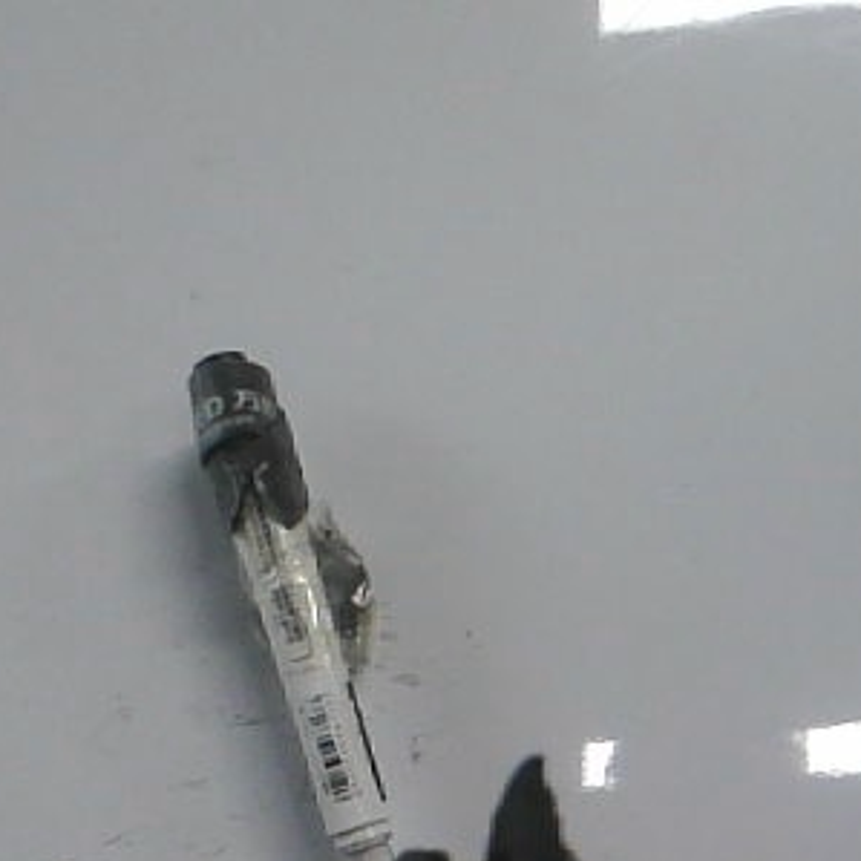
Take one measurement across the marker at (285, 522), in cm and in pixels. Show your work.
Physical size ~ 11.7 cm
Opposite edges: (228, 352), (392, 837)
Apparent size = sqrt((392 - 228)**2 + (837 - 352)**2) = 512 px
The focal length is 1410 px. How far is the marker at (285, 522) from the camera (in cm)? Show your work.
Distance = focal length * physical size / apparent size = 1410 * 11.7 / 512 = 32.2 cm
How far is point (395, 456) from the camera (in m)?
0.344
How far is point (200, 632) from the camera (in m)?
0.339
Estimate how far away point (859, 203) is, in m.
0.351
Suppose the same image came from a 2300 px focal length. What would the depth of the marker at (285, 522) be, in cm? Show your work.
Distance = focal length * physical size / apparent size = 2300 * 11.7 / 512 = 52.6 cm
